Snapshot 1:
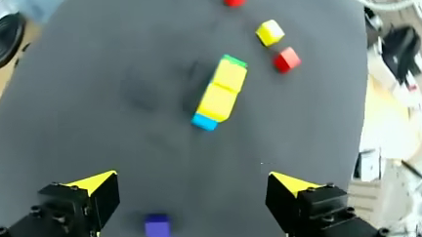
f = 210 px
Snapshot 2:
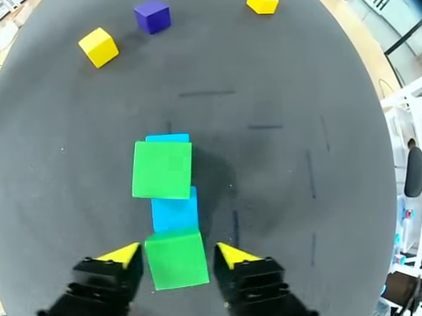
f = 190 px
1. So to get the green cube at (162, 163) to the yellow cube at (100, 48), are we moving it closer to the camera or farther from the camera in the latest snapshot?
farther
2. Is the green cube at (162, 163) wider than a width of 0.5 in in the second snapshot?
yes
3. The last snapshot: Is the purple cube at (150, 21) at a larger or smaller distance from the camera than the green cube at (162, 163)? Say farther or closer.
farther
